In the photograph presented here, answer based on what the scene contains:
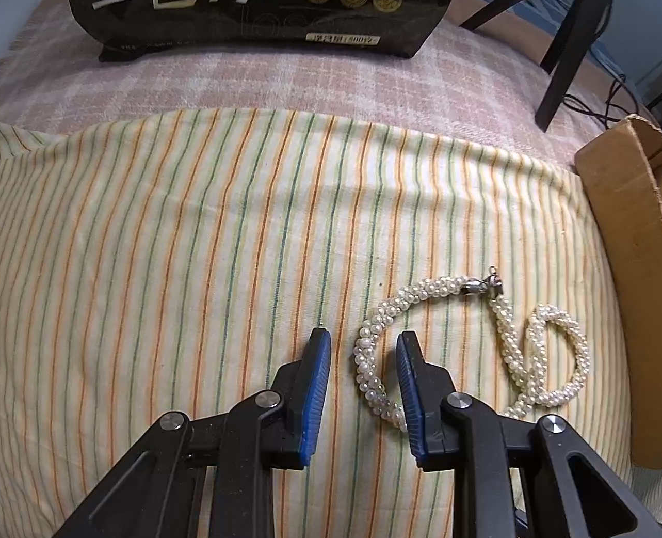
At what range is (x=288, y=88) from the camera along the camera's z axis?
15.3 centimetres

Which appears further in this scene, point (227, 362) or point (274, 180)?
point (274, 180)

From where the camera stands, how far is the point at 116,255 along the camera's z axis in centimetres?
11.4

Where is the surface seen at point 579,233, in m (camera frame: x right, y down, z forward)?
(0.158, -0.022, 0.158)

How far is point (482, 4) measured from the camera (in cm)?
24.2

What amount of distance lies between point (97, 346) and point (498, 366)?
0.582 feet

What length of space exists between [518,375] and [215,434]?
131 millimetres

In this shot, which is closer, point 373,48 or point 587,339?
point 587,339

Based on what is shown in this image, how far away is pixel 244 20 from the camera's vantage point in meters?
0.140

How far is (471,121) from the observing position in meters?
0.170

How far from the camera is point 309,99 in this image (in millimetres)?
152

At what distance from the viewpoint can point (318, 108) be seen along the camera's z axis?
0.496 ft

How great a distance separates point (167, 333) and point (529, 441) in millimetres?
126

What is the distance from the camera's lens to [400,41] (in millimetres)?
164

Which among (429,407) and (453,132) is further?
(453,132)

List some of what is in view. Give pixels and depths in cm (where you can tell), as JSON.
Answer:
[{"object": "white pearl necklace", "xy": [464, 288]}, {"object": "tripod", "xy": [572, 36], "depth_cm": 13.6}, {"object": "striped cloth", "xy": [154, 243], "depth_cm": 11.8}, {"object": "open cardboard box", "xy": [655, 269]}]

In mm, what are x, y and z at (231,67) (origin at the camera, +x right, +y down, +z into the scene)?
(-61, -116, 152)

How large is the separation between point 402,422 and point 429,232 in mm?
84
